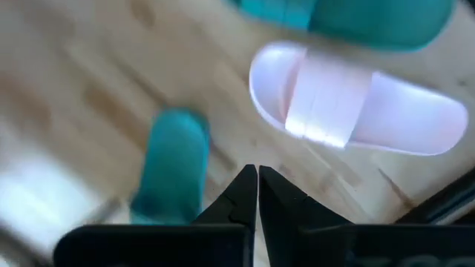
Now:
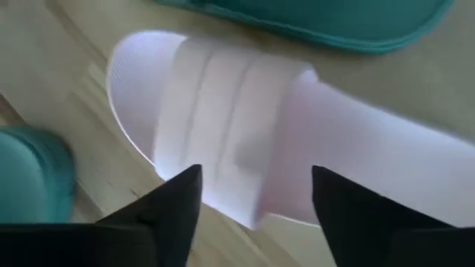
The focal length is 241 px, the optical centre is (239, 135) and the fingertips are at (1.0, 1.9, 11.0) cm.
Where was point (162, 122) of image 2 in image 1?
[294, 101]
